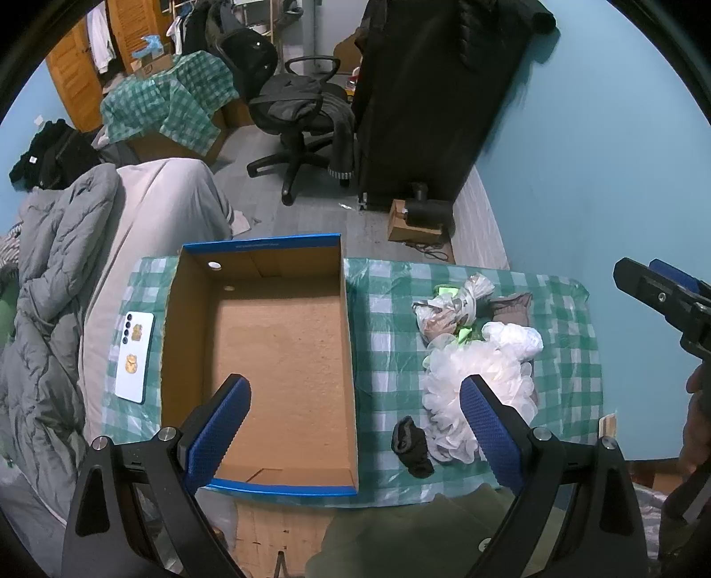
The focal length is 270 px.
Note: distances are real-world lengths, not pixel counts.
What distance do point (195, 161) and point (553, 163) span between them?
52.16 inches

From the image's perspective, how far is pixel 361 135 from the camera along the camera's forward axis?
3.197 ft

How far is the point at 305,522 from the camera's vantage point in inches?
32.48

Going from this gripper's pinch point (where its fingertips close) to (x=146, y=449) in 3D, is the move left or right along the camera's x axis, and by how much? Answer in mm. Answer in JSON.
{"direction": "left", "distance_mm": 63}

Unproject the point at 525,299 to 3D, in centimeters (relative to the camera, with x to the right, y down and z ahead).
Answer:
(27.7, -0.1, 37.9)

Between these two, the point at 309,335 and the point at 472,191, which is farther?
the point at 472,191

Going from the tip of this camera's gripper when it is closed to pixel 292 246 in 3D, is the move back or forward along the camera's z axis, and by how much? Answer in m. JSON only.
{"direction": "forward", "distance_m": 0.213}

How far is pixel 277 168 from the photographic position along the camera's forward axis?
1467 millimetres

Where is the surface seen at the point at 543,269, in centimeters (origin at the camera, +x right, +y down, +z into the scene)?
(53.5, -8.4, 63.3)

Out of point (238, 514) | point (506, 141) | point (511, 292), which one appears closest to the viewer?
point (511, 292)

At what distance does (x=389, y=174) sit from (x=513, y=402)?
1081 millimetres

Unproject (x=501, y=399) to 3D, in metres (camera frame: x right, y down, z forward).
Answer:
(0.170, 0.115, 0.266)

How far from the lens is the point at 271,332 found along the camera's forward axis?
397 mm

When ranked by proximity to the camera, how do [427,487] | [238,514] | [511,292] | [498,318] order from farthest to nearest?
1. [238,514]
2. [511,292]
3. [498,318]
4. [427,487]

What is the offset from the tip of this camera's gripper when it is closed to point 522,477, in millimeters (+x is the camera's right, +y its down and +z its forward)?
(49, 17, -75)

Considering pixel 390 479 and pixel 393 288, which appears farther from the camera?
pixel 393 288

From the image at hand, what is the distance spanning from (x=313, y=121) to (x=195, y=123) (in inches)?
28.80

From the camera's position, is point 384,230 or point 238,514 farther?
point 384,230

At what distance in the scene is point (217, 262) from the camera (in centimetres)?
37.0

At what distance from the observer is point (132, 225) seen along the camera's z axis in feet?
2.42

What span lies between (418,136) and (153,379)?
109.8cm

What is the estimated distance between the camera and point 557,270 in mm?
573

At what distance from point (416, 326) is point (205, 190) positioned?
3.517ft

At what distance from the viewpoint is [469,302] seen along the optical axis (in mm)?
377

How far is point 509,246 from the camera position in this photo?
2.651ft

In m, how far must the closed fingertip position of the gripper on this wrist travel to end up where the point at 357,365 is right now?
0.27

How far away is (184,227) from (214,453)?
1059 mm
